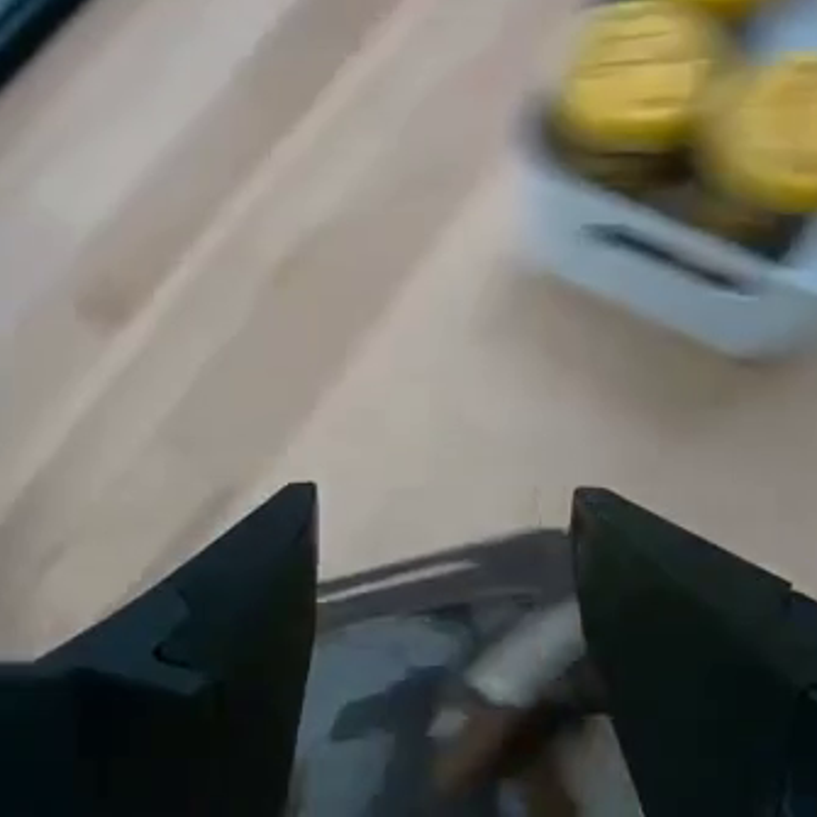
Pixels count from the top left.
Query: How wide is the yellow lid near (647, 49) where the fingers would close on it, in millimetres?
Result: 39 millimetres
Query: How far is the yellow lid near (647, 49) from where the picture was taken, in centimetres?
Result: 24.3 centimetres
